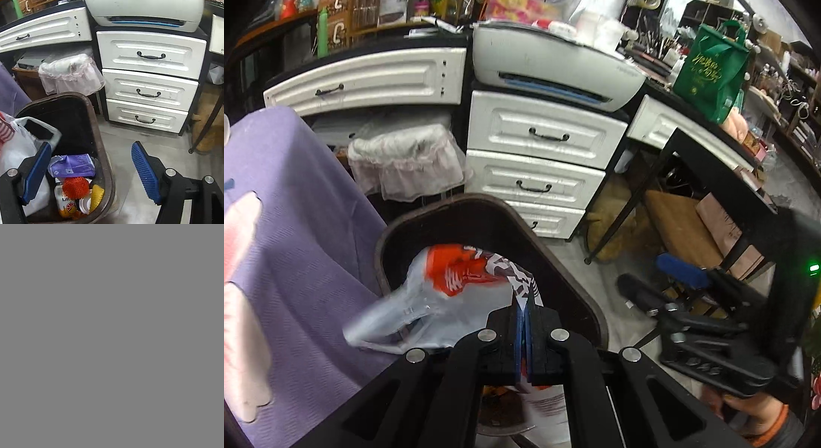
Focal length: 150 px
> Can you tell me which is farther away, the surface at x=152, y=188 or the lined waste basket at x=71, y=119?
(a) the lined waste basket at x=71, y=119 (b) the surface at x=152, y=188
a
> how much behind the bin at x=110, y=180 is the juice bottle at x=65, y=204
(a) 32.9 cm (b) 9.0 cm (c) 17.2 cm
c
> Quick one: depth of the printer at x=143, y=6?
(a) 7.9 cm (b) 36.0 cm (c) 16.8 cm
b
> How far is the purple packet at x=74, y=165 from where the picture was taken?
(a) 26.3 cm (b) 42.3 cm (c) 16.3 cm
b
